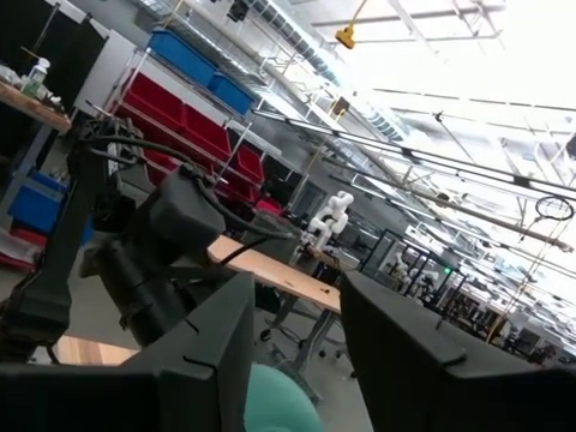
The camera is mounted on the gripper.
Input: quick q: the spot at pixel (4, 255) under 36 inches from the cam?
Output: No.
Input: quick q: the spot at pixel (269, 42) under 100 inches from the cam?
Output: No.
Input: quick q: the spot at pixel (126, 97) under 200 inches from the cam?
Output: Yes.
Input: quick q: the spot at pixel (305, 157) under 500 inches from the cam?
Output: Yes.
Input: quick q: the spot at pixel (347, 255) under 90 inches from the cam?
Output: No.
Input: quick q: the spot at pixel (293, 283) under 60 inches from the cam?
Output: No.
